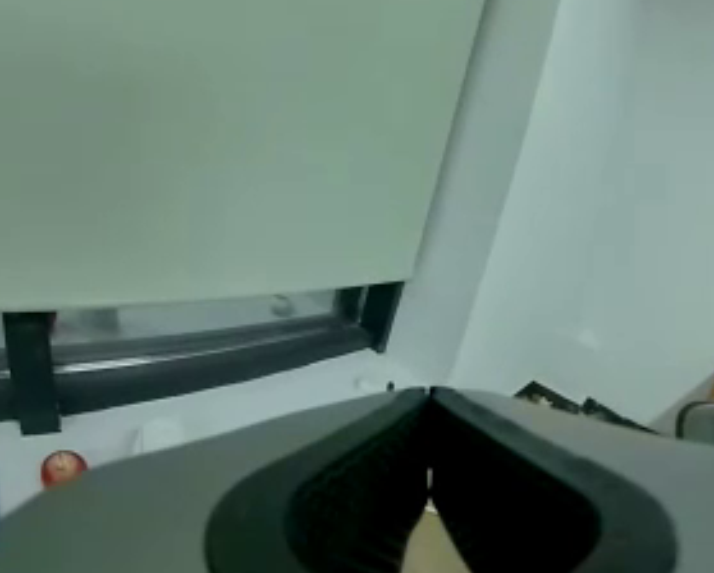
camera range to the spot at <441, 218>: 1.03 m
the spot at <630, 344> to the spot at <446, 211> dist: 1.27 m
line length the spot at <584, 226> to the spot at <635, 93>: 0.71 m
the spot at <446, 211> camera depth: 1.02 m
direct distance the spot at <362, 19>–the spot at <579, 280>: 1.59 m
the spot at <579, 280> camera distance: 1.69 m
